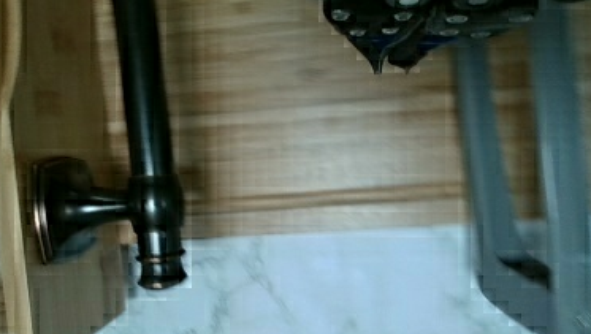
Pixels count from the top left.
Operator: Would you say pixel (211, 184) is behind pixel (32, 235), depth-wise, from the camera's view?
A: No
B: Yes
Robot: B
Operator: Need the closer of pixel (102, 119) and pixel (479, 94) to the camera.
A: pixel (102, 119)
B: pixel (479, 94)
Robot: B
Operator: What distance is there between pixel (479, 94) and pixel (102, 119)?
A: 22 centimetres
B: 96 centimetres
C: 46 centimetres
Robot: A
Operator: What's the depth of pixel (157, 37) in this frame?
A: 7 centimetres
B: 13 centimetres
C: 4 centimetres
D: 25 centimetres
Robot: D
Operator: What's the distance to pixel (417, 311) from the camera position?
A: 31 centimetres
B: 7 centimetres
C: 15 centimetres
Robot: A
Operator: What's the depth of pixel (94, 322) in this frame?
A: 40 centimetres
B: 28 centimetres
Robot: B
Operator: Tell me the distance between pixel (211, 184) and pixel (417, 311).
A: 15 centimetres
B: 7 centimetres
C: 3 centimetres
Robot: A
Operator: If you stretched a string from pixel (32, 235) straight to pixel (157, 37), how long would it be?
A: 11 centimetres
B: 40 centimetres
C: 21 centimetres
D: 77 centimetres
Robot: A
